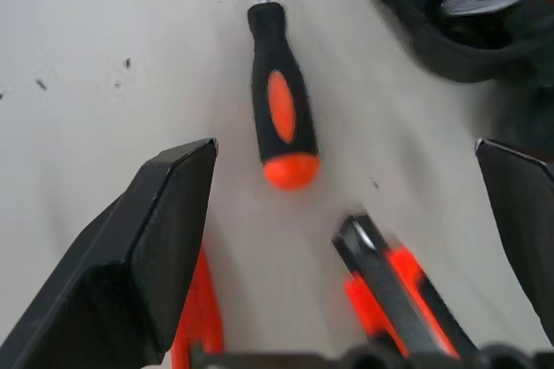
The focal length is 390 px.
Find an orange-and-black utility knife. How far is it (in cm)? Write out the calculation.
Pixel: (401, 310)
Edges: (360, 319), (425, 275)
Size in the image = sqrt((425 - 360)^2 + (319 - 275)^2) = 78 px
Real size: about 2.8 cm
Depth = focal length * real size / size in the image = 390 * 2.8 / 78 = 14.0 cm
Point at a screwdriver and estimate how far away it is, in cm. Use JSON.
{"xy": [287, 137], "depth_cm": 15.2}
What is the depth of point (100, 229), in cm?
6.3
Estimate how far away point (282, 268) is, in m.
0.146
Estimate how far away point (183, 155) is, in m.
0.082
